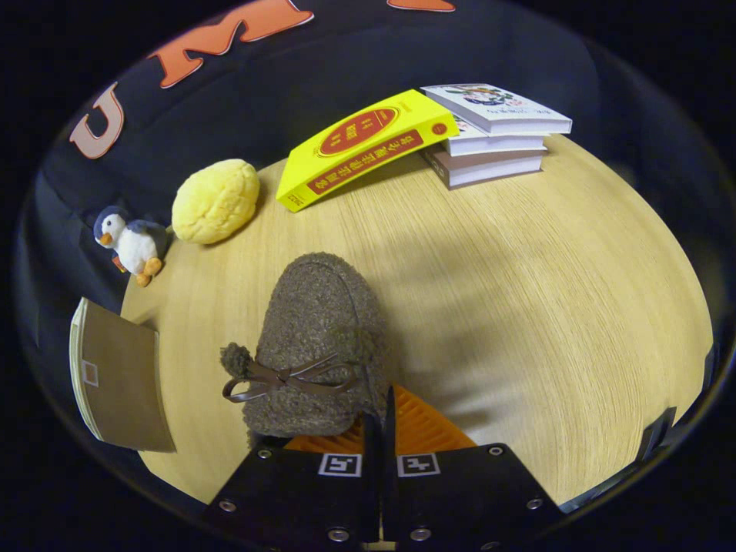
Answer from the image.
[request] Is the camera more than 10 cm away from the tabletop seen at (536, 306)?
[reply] Yep
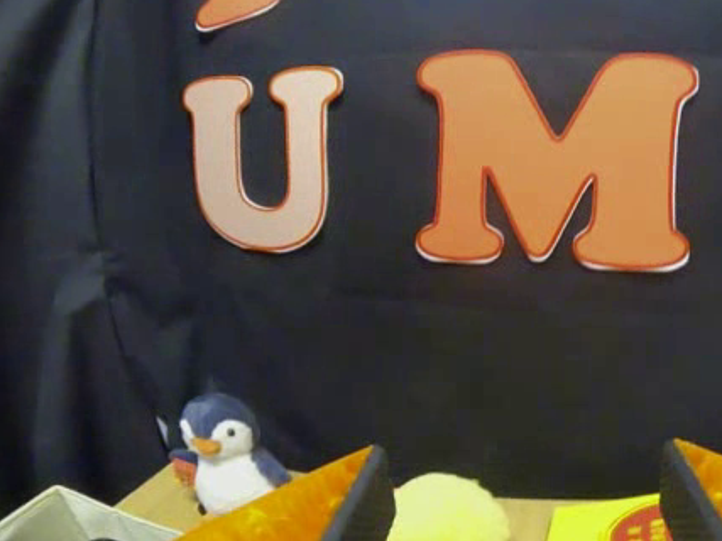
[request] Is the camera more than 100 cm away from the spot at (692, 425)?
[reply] Nope
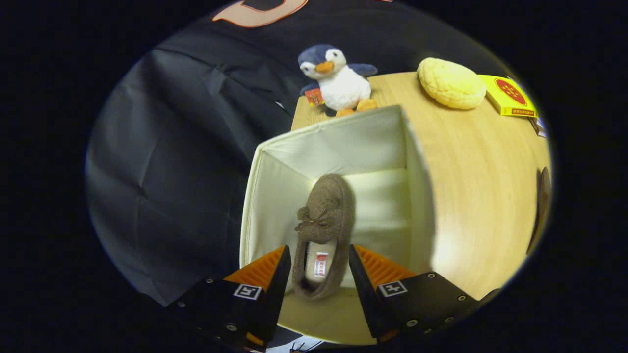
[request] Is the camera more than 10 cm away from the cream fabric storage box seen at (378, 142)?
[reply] Yep
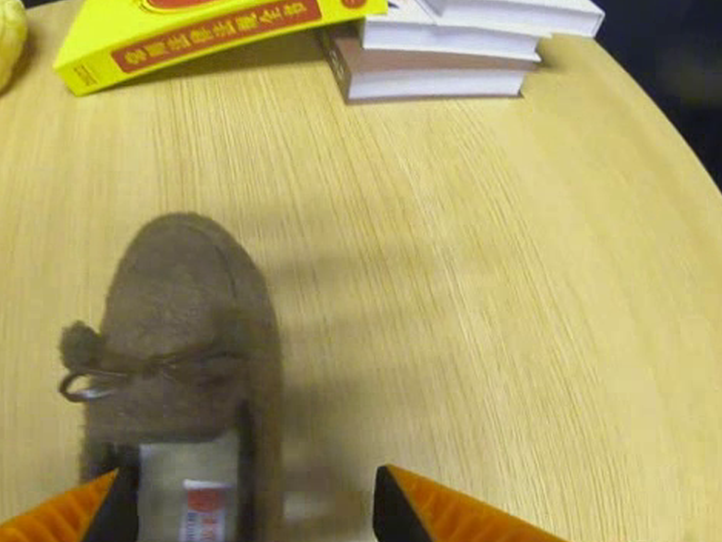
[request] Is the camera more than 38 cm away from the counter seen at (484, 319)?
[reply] Nope
